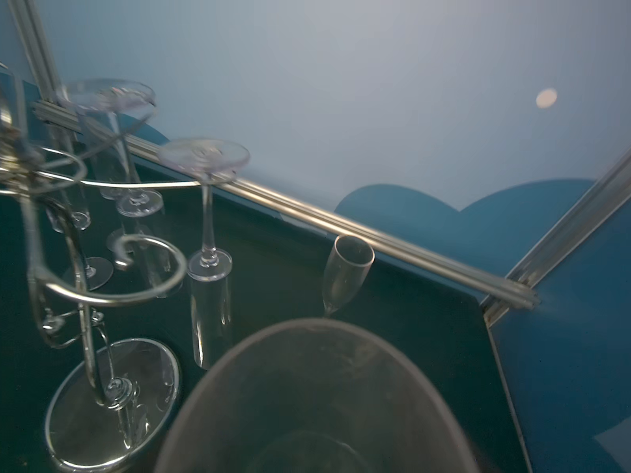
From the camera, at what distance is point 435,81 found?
0.438m

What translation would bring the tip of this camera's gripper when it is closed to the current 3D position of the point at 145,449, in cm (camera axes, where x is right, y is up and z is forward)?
(-19.2, -18.6, 22.0)

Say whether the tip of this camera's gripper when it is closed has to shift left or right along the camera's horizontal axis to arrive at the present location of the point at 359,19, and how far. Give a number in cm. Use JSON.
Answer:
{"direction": "right", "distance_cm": 7.6}

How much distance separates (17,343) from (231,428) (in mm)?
490

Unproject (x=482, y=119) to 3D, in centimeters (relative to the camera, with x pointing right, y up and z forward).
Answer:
(28.6, 19.0, 45.4)

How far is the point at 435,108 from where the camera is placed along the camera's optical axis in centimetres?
46.2

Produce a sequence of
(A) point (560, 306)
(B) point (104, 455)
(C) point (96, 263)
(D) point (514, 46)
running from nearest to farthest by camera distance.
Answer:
(B) point (104, 455), (D) point (514, 46), (C) point (96, 263), (A) point (560, 306)

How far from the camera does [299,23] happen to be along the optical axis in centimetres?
43.6

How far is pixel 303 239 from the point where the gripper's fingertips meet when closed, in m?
0.552

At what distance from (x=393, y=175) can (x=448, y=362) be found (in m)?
0.347

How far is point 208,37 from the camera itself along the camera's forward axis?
484 millimetres

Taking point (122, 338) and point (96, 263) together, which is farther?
point (96, 263)

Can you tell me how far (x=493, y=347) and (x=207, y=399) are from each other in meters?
0.645

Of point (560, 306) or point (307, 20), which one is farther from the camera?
point (560, 306)

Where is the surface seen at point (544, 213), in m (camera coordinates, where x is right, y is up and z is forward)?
(0.435, 0.043, 0.520)

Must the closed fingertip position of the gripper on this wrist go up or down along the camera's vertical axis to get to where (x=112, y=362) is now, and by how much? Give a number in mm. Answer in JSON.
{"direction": "down", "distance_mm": 112}

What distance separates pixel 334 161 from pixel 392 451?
0.529m

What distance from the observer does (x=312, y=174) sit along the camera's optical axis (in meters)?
0.597

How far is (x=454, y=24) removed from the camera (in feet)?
1.276

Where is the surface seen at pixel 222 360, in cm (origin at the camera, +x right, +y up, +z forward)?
(-3.0, -3.6, 8.6)

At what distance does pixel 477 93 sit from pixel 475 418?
49.3cm

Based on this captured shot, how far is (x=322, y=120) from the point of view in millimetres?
523

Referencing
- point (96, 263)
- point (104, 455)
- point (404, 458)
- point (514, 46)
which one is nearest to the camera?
point (404, 458)

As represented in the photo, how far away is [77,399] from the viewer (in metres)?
0.326

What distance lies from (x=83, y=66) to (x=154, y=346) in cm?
65.4

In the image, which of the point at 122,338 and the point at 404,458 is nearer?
the point at 404,458

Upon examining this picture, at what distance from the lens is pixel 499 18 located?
1.226 ft
